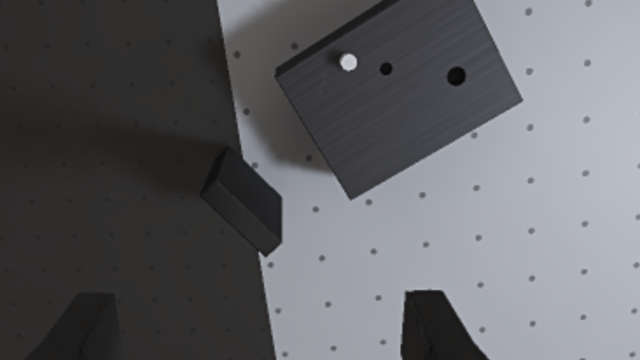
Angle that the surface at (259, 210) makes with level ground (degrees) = 89
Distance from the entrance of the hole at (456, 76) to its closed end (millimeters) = 11
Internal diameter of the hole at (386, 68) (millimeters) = 5
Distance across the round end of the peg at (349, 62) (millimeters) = 6
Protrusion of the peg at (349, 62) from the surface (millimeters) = 6
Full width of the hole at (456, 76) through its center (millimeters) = 8
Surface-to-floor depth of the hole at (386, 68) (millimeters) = 7
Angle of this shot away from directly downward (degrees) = 16
